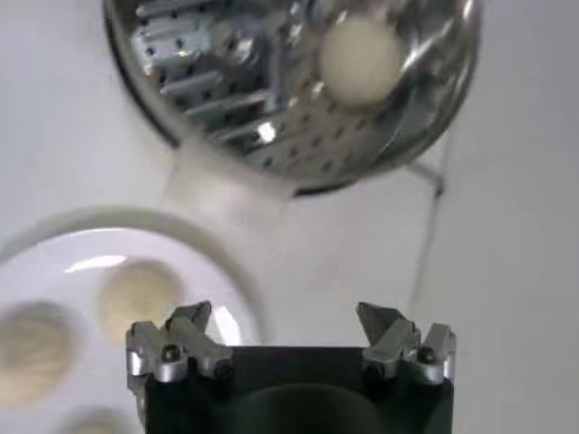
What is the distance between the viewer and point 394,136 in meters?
0.36

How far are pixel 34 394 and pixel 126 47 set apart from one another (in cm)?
31.4

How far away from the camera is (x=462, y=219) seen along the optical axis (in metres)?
0.52

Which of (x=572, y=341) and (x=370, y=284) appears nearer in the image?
(x=572, y=341)

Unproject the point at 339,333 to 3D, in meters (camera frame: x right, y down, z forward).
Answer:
(0.063, 0.149, 0.505)

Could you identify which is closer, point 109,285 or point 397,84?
point 397,84

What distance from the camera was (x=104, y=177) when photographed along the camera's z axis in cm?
41.6

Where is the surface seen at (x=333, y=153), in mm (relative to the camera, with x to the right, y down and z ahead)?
(39, -56, 354)

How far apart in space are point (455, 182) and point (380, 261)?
0.519ft

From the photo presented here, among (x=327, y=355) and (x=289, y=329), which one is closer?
(x=327, y=355)

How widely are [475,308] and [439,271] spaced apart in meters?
0.09

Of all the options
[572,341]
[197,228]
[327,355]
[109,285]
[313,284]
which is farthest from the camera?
[313,284]

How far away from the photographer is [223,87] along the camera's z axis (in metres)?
0.32

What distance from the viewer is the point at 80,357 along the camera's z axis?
1.272 feet

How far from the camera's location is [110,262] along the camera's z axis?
0.40 meters

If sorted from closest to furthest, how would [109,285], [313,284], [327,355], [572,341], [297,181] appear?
1. [327,355]
2. [297,181]
3. [572,341]
4. [109,285]
5. [313,284]

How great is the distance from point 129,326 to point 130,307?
0.02m

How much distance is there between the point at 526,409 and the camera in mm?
365

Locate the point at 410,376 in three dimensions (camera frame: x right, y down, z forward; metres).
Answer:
(0.047, 0.062, 0.153)

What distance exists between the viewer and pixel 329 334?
0.50m

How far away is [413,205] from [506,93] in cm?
18.8

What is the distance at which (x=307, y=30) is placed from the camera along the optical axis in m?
0.35

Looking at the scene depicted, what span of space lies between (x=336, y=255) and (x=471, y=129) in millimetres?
276
